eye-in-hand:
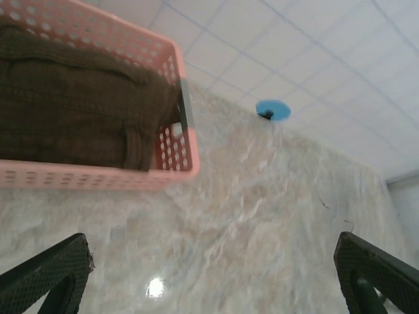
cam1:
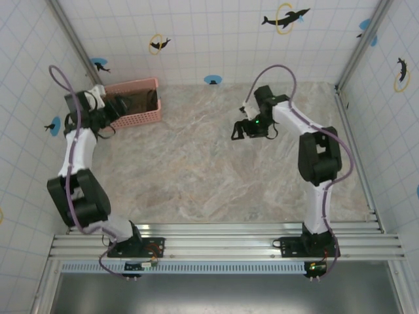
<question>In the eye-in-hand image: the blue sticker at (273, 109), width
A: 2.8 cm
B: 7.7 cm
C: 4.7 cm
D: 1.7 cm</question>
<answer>B</answer>
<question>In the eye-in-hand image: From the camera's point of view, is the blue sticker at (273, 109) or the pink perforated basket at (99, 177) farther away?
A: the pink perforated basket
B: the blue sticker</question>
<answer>B</answer>
